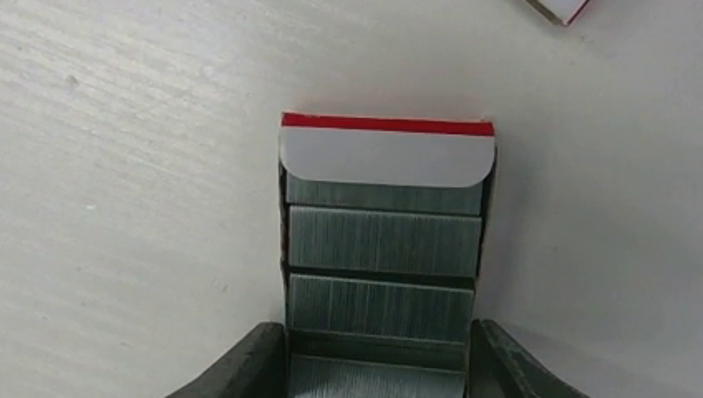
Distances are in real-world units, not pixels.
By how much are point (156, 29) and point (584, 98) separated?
0.262ft

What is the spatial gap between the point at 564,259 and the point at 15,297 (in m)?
0.114

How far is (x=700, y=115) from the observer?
134 mm

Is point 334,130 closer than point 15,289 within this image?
Yes

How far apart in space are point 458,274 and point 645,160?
43 mm

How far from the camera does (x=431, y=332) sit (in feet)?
0.456

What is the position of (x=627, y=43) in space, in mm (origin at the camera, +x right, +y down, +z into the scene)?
(51, -28, 131)

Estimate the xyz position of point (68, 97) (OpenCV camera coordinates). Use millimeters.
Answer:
(-53, -19, 139)

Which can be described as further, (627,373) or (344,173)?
(627,373)

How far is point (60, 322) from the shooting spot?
153 mm

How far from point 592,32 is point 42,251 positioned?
0.116m

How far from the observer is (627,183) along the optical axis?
5.43 inches

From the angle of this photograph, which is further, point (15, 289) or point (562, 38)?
point (15, 289)

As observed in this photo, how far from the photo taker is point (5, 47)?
0.137m

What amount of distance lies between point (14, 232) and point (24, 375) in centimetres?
3.3

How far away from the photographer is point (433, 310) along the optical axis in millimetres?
137

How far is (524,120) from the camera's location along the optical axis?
5.33 inches

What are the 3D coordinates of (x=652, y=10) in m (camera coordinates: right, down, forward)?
(0.054, -0.034, 0.129)

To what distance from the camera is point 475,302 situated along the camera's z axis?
146 millimetres

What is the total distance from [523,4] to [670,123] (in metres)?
0.036

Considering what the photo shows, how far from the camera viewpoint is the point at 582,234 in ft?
0.464
